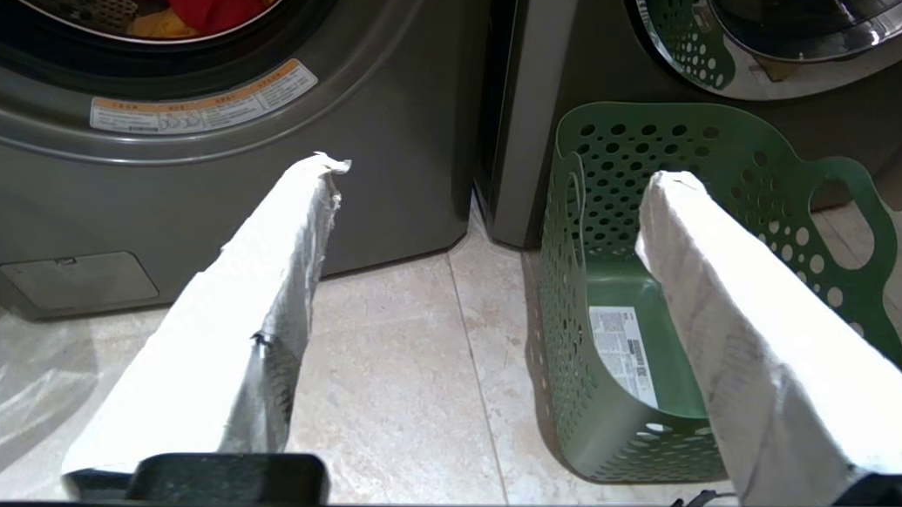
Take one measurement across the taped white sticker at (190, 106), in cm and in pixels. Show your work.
Actual size ≈ 23.7 cm
Edges: (92, 126), (317, 81)
Size in the image = √((317 − 92)² + (126 − 81)²) = 229 px
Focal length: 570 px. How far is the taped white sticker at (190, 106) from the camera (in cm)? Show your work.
Depth = focal length × actual size / size in the image = 570 × 23.7 / 229 = 59.0 cm
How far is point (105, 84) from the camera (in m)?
0.572
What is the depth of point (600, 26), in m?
0.599
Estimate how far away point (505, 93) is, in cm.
69.2
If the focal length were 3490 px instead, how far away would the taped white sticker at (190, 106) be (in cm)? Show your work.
Depth = focal length × actual size / size in the image = 3490 × 23.7 / 229 = 361.2 cm
